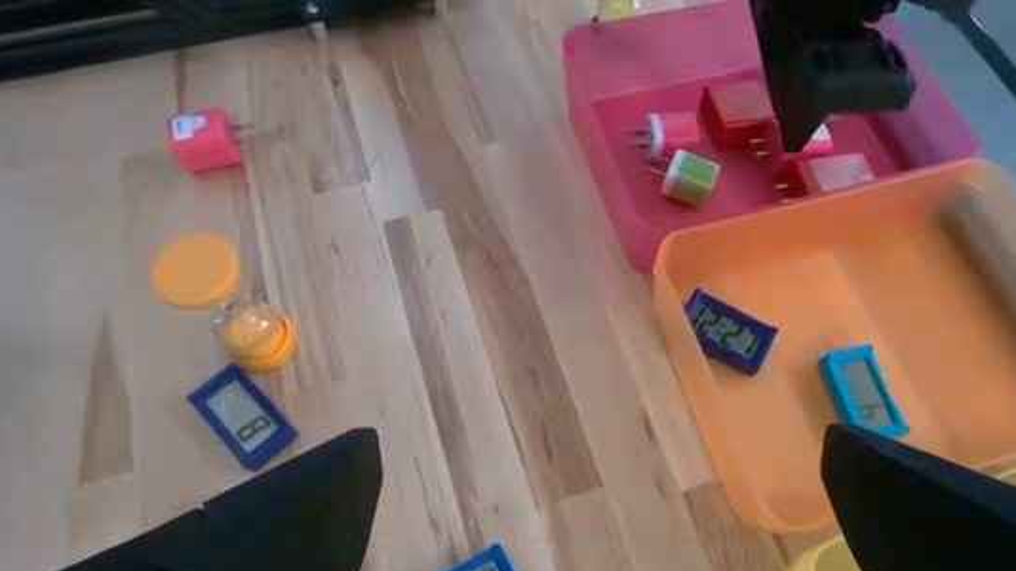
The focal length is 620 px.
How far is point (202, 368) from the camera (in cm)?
39.9
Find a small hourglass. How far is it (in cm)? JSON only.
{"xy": [195, 267], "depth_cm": 32.0}
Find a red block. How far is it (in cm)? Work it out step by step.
Position in the image: (204, 143)
Edges: (172, 148), (233, 134)
Apparent size = √((233 − 172)² + (148 − 134)²) = 63 px
Actual size ≈ 4.2 cm
Depth = focal length × actual size ÷ apparent size = 620 × 4.2 ÷ 63 = 41.3 cm
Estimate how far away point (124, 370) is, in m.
0.397
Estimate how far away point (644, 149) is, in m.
0.486
